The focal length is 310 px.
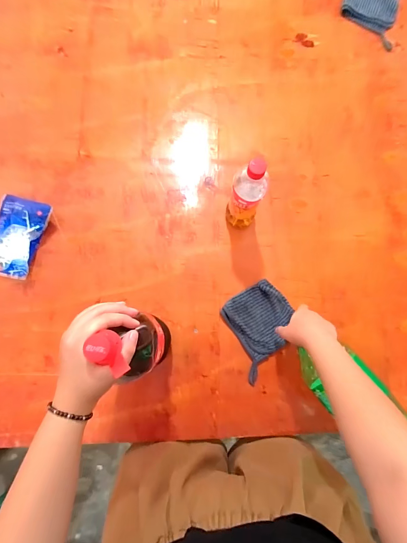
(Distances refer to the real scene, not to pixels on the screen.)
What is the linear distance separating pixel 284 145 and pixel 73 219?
0.51 m

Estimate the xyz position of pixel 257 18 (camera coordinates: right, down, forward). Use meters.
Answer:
(0.134, -0.623, 0.784)

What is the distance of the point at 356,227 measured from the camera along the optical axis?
688 millimetres

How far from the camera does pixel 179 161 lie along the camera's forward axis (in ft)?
2.36

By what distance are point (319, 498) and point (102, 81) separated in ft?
3.00

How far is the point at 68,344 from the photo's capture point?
1.137 feet

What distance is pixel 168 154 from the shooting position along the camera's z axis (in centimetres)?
72.0

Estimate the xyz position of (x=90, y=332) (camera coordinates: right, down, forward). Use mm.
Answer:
(-128, 69, 349)

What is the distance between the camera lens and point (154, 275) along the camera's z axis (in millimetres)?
668

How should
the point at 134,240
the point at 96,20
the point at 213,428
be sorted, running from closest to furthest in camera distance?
the point at 213,428 → the point at 134,240 → the point at 96,20

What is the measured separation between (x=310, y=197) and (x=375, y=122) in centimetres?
24.4

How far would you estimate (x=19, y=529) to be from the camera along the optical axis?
0.29 metres

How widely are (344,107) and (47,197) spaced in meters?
0.71

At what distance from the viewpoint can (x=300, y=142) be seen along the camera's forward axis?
2.361ft

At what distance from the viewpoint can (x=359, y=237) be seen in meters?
0.68

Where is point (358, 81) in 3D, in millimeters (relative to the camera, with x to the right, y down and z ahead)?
(372, -453, 743)

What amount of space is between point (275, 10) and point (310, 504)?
1.03 meters

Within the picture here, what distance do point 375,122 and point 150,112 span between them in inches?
20.83

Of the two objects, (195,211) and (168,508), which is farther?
(195,211)

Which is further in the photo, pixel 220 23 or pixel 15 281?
pixel 220 23

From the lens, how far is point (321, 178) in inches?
27.85

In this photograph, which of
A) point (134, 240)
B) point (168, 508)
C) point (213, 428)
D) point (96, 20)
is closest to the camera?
point (168, 508)
